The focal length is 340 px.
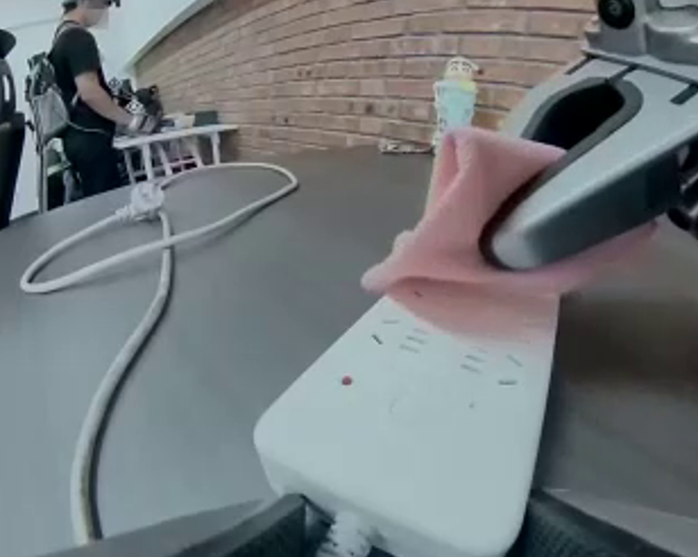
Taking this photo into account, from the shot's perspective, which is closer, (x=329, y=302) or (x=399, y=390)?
(x=399, y=390)

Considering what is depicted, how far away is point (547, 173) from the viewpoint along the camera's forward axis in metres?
0.111

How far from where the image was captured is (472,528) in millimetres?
66

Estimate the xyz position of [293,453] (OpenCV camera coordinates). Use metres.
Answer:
(-0.017, 0.050, 0.091)

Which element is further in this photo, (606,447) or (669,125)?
(606,447)

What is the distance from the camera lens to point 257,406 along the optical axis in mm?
145

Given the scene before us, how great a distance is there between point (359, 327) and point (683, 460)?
0.160 m

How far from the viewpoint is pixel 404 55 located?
3.020ft

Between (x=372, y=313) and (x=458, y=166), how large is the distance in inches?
2.94

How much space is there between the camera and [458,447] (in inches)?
3.47

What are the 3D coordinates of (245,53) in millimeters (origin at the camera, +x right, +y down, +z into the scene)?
(-530, -1109, 1580)

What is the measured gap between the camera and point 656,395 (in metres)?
0.128

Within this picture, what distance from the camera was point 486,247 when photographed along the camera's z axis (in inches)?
4.76

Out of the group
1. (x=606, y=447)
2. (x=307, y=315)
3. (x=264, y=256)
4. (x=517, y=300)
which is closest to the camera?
(x=606, y=447)

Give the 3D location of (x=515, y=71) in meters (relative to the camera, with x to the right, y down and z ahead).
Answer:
(0.364, -0.500, 0.694)

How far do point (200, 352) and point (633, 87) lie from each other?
0.778 feet

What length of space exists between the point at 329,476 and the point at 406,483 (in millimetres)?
21

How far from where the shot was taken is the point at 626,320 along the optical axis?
0.622 ft

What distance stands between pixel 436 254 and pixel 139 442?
0.144 meters

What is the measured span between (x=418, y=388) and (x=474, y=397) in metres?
0.020

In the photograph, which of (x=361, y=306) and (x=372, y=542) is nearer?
(x=372, y=542)

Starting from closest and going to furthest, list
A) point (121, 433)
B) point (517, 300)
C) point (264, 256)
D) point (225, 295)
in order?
point (121, 433), point (517, 300), point (225, 295), point (264, 256)

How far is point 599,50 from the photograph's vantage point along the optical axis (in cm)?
12.5
